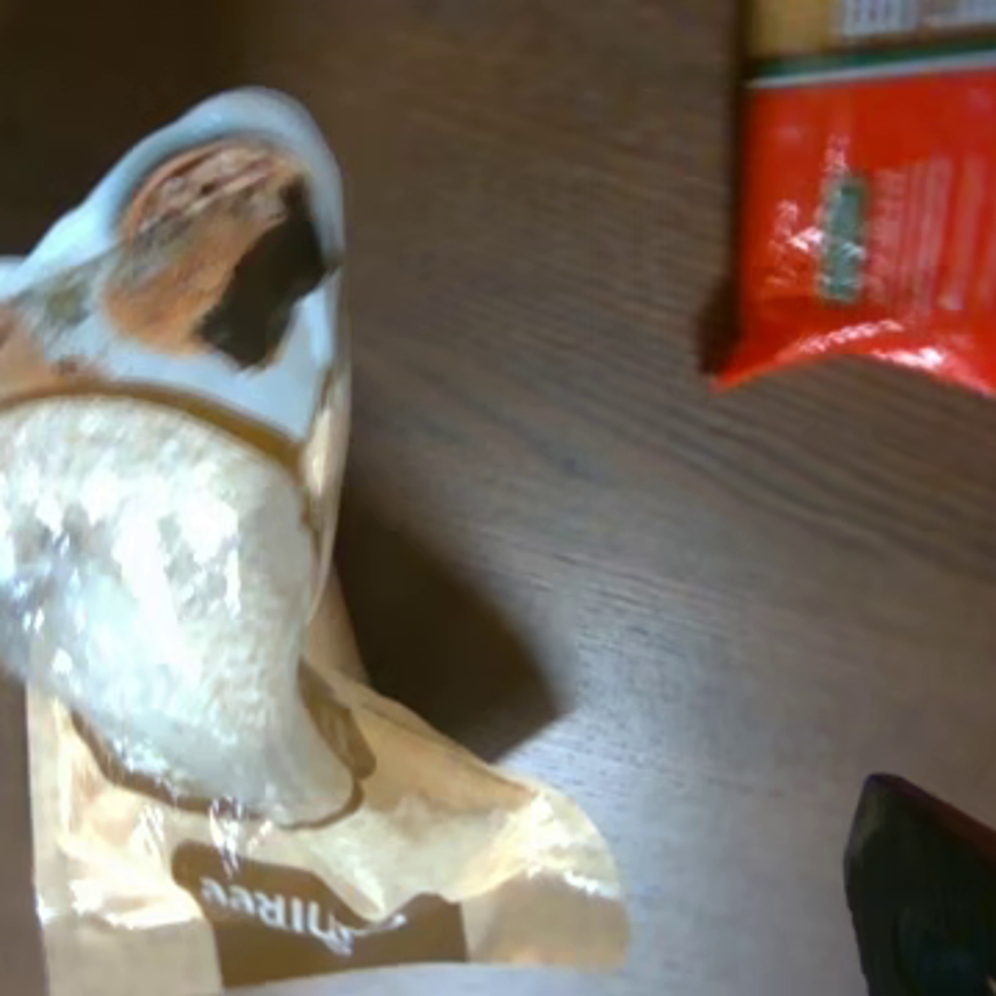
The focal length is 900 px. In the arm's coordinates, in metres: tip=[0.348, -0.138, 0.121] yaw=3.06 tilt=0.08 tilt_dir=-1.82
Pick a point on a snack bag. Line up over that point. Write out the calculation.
Snack bag: pixel (986, 134)
Going straight down, the gripper lands at: (387, 453)
Gap right in the picture: about 0.108 m
Gap up in the picture: about 0.072 m
Picture right, in the arm's axes = (cos(yaw), sin(yaw)) = (cos(3.06), sin(3.06)) = (-0.997, 0.082)
Picture up, in the arm's axes = (-sin(yaw), cos(yaw)) = (-0.082, -0.997)
Move = gap right * picture right + gap up * picture up = 0.108 * (-0.997, 0.082) + 0.072 * (-0.082, -0.997) = (-0.114, -0.063) m
Goal = tip + move = (0.348, -0.138) + (-0.114, -0.063) = (0.234, -0.201) m
Distance to move = sqrt((-0.114)^2 + (-0.063)^2) = 0.130 m
Already lined up (within 0.02 m)? 0.130 >= 0.02, so no
